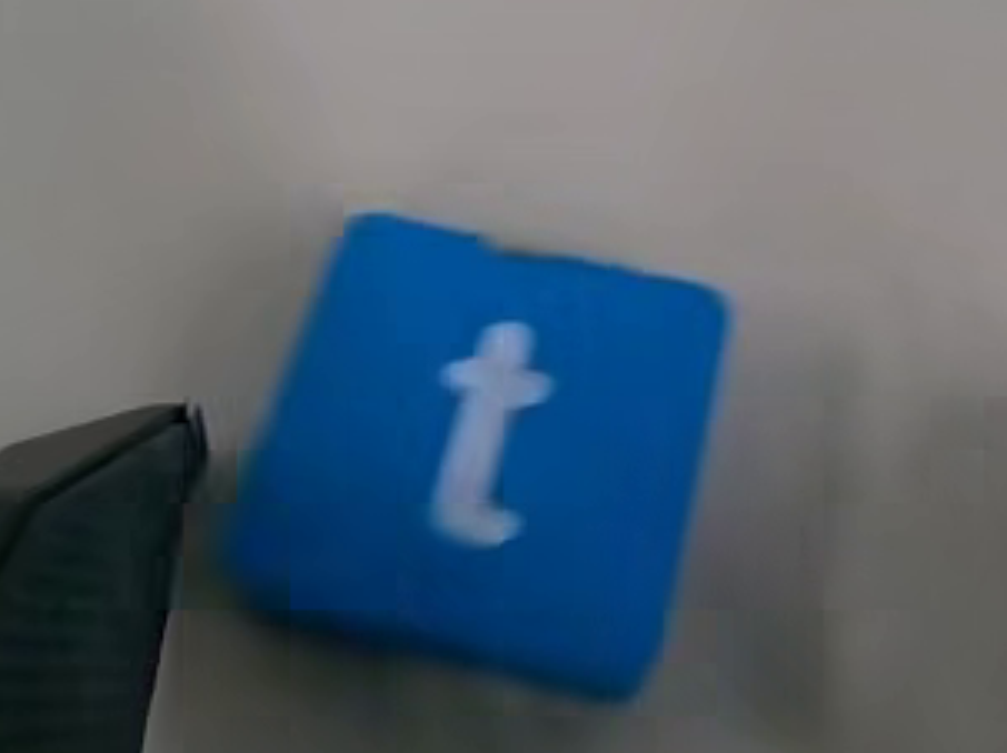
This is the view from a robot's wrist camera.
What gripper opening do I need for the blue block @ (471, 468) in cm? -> 3.1 cm
